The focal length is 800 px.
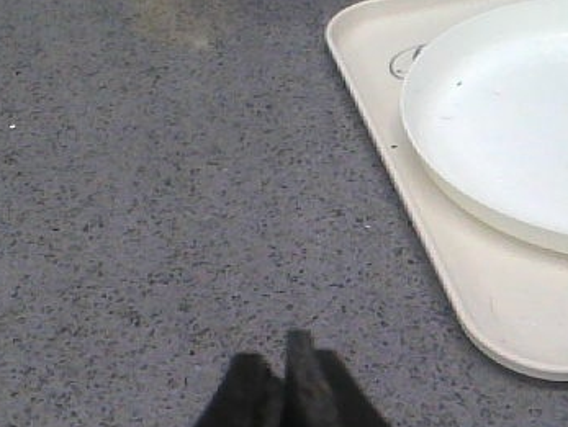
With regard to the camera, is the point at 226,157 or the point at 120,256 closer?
the point at 120,256

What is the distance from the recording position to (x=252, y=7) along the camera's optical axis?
1.627 feet

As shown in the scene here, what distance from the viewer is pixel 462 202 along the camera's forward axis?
1.090ft

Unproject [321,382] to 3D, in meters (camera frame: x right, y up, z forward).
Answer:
(0.005, -0.022, 0.105)

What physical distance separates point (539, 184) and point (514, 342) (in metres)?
0.087

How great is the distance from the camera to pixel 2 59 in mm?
477

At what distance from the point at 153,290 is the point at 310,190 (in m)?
0.086

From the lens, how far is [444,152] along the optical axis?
369 mm

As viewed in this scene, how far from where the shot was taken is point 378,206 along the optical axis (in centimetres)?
35.3

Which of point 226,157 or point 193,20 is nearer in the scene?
point 226,157

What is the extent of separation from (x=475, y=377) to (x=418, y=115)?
0.145 meters

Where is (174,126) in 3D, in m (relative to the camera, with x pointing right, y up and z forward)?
(-0.056, 0.044, 0.411)

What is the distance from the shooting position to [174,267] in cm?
33.6

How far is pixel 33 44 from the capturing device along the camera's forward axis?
48.6 centimetres

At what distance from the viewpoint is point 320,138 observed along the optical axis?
0.393 m

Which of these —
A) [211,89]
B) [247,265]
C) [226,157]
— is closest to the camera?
[247,265]

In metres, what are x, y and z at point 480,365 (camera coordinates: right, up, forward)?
(0.070, -0.054, 0.285)

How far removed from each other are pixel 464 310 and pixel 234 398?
20.1 cm

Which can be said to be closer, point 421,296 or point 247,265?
point 421,296

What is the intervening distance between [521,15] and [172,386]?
0.269m

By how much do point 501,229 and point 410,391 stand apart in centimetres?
8.4

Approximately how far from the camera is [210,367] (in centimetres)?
29.6

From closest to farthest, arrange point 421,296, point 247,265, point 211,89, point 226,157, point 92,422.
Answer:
point 92,422, point 421,296, point 247,265, point 226,157, point 211,89
